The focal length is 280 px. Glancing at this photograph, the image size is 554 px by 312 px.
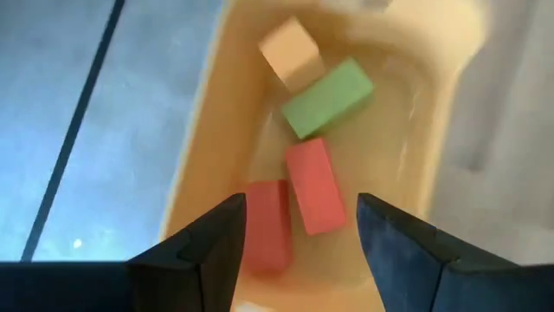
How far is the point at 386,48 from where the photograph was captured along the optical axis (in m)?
0.196

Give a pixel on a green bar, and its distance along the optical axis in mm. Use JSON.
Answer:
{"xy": [329, 98], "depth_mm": 187}

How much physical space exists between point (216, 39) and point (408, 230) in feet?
0.473

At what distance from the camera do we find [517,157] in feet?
0.602

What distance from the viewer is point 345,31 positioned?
19.8 cm

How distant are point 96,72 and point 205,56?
13.6cm

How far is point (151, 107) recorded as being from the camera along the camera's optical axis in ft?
0.907

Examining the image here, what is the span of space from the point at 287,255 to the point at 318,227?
0.032 m

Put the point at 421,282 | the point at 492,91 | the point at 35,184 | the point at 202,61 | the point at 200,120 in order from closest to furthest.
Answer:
the point at 421,282, the point at 200,120, the point at 492,91, the point at 202,61, the point at 35,184

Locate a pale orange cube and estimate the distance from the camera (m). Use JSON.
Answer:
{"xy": [288, 50], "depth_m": 0.169}

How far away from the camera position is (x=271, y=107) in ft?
0.759

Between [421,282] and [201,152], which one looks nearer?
[421,282]

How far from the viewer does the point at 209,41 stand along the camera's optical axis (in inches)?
10.46

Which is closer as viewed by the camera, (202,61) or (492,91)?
(492,91)

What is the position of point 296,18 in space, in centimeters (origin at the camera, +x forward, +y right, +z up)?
(18.2, 1.2, 9.1)

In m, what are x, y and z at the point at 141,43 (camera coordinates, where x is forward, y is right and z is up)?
(0.290, -0.143, 0.119)

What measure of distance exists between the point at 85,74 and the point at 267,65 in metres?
0.226

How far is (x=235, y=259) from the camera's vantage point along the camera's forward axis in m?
0.088

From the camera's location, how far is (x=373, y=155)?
208mm
